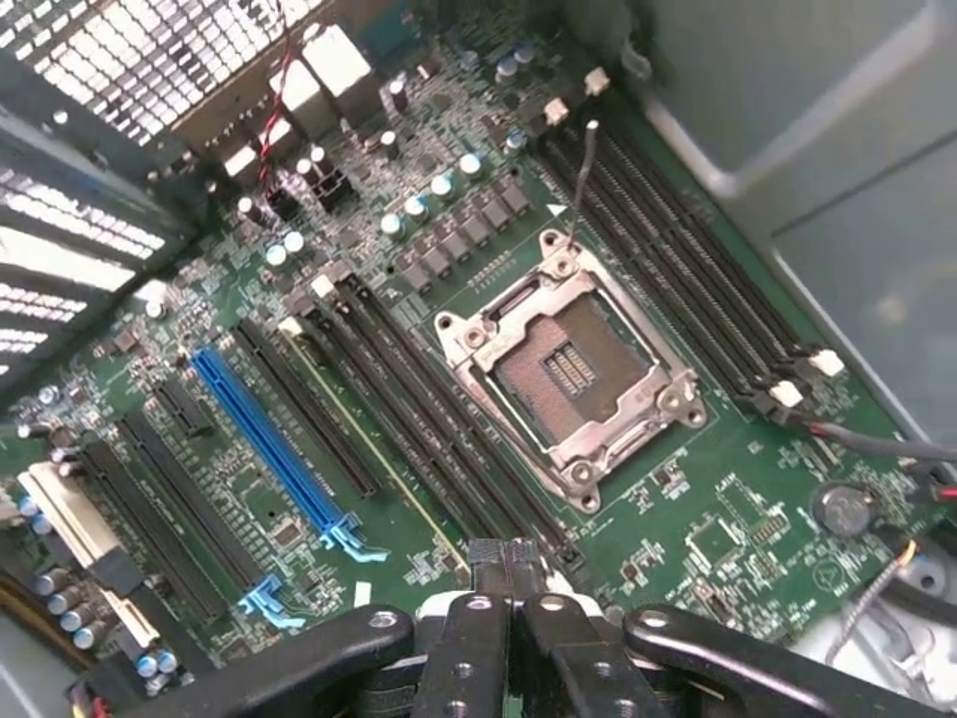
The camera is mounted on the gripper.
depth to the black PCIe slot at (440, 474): 9.5 inches
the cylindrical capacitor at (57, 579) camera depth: 9.5 inches
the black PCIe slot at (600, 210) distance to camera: 9.6 inches
